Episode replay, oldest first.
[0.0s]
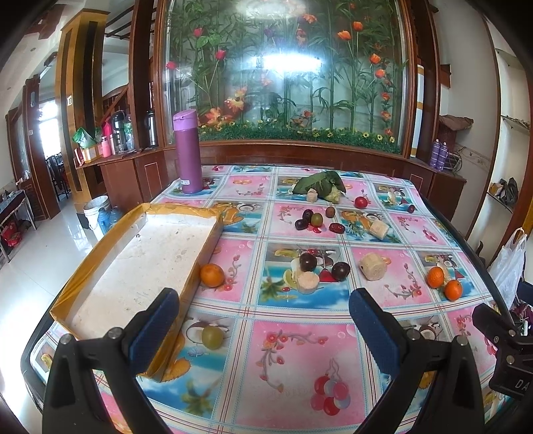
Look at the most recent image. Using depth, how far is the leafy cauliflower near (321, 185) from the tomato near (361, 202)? about 4.1 inches
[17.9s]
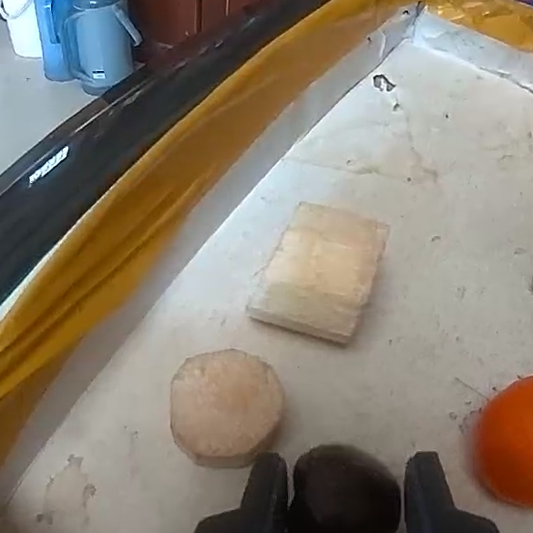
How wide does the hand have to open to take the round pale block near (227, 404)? about 1.1 inches
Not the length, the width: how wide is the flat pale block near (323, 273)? about 1.1 inches
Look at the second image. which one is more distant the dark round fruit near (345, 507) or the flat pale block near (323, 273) the flat pale block
